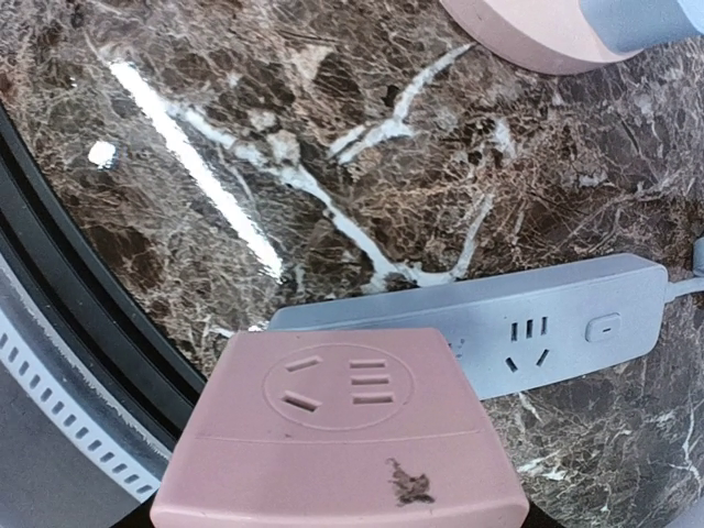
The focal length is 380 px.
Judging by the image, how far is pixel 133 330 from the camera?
0.16m

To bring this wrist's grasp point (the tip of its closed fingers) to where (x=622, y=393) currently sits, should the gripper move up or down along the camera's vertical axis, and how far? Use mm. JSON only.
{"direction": "down", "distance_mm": 23}

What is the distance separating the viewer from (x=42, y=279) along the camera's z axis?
0.15m

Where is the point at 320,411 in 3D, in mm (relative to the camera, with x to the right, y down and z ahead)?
(-4, 28, 69)

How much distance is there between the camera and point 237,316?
0.16 meters

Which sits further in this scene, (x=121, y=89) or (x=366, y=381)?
(x=121, y=89)

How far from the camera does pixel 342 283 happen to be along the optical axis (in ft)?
0.50

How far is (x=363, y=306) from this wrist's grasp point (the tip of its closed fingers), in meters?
0.06

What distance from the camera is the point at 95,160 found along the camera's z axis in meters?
0.14

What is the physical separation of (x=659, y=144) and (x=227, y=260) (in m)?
0.21

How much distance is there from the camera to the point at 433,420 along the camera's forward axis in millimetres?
65

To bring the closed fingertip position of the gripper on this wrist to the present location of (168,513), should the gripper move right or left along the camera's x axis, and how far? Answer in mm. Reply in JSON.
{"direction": "left", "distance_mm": 28}

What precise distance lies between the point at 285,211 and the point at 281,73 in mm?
54

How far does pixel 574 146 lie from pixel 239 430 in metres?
0.16

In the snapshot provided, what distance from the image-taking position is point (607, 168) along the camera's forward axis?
0.440 ft

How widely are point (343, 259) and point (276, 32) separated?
0.304 ft

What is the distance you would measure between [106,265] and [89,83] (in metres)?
0.08

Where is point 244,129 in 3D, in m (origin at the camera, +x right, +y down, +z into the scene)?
(-0.037, -0.051, 0.134)

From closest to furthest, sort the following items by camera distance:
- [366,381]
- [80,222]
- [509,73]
[366,381]
[509,73]
[80,222]

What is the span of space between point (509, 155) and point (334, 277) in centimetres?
8.6

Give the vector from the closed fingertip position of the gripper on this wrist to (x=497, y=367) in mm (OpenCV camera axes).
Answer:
(59, -13, 38)

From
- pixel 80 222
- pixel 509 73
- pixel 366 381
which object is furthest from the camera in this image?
pixel 80 222

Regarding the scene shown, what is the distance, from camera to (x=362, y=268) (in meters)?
0.15

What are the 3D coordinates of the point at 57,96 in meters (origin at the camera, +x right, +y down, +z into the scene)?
(-0.130, -0.078, 0.127)

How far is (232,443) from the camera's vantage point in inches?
2.36

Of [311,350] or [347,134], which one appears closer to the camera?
[311,350]
